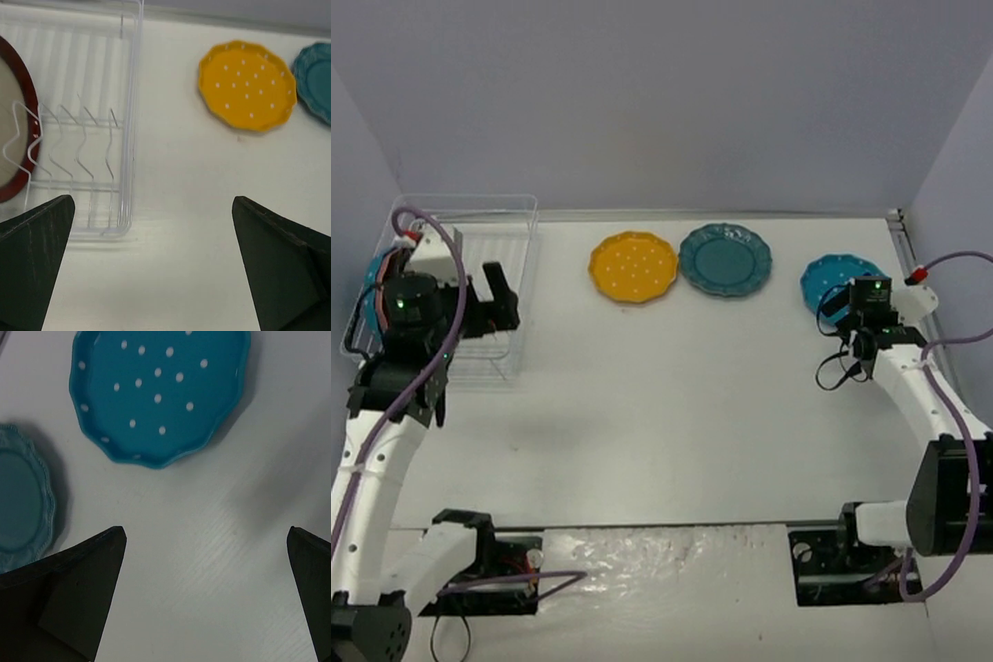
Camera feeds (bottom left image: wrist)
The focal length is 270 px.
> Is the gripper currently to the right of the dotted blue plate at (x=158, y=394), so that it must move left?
Yes
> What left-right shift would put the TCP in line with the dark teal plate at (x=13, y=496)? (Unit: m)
Left by 0.247m
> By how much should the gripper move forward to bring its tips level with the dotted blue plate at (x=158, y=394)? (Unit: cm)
Roughly 17.6cm
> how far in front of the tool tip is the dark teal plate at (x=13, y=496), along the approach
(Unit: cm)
Roughly 14.3cm
